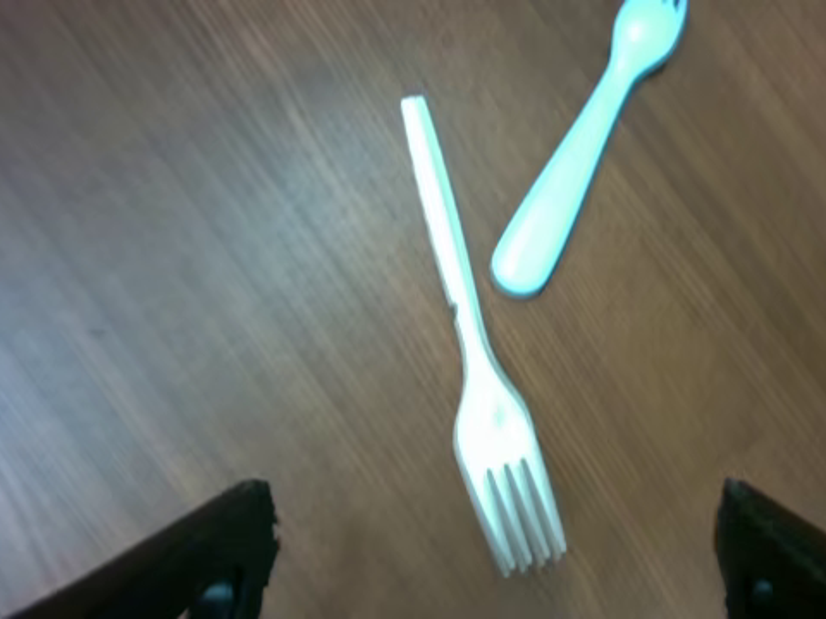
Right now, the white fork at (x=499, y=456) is 10 centimeters from the gripper tips.
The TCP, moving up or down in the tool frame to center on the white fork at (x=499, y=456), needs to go 6 centimeters down.
